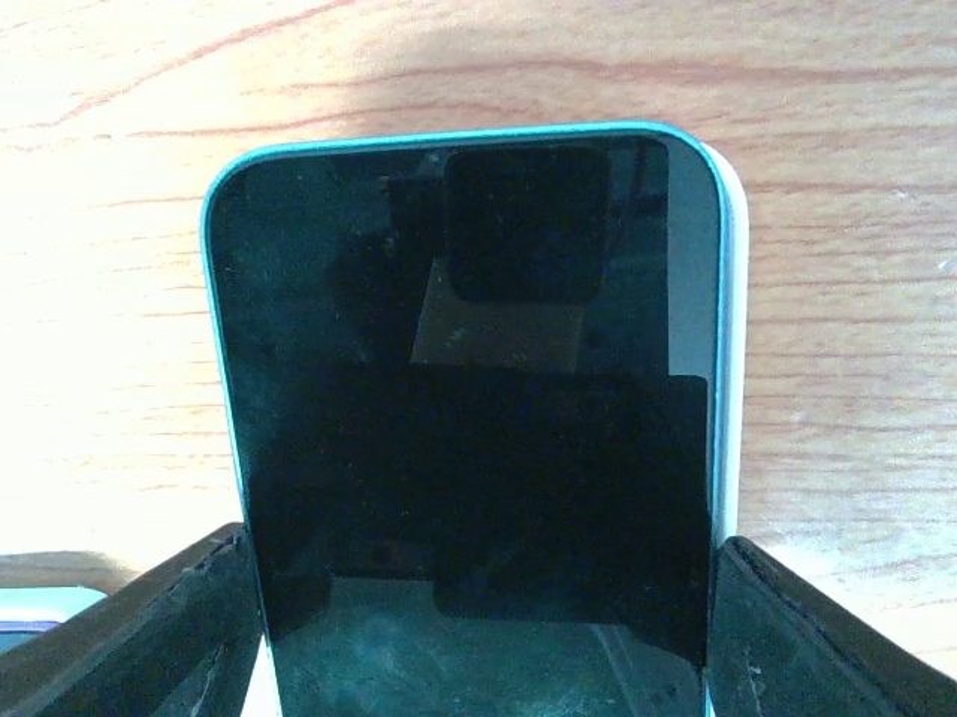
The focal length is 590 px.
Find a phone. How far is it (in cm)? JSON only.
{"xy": [480, 329], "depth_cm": 8.1}
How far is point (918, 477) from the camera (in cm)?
10.0
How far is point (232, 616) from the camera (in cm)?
8.5
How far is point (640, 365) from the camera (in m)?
0.08
